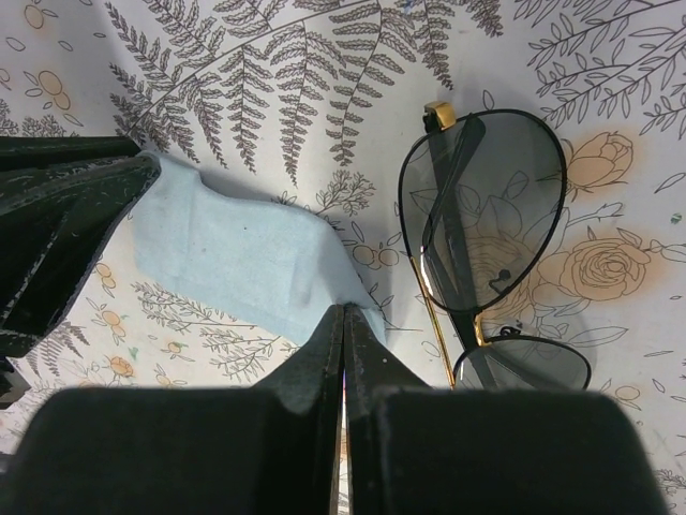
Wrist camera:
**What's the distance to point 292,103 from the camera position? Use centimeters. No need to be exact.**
Approximately 15 cm.

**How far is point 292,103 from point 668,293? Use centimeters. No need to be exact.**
Approximately 15 cm.

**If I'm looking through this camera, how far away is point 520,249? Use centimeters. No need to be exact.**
Approximately 15 cm.

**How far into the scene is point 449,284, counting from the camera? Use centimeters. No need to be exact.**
Approximately 17 cm.

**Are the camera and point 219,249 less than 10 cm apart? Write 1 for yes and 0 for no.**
0

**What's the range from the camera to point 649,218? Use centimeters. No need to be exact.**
Approximately 13 cm.

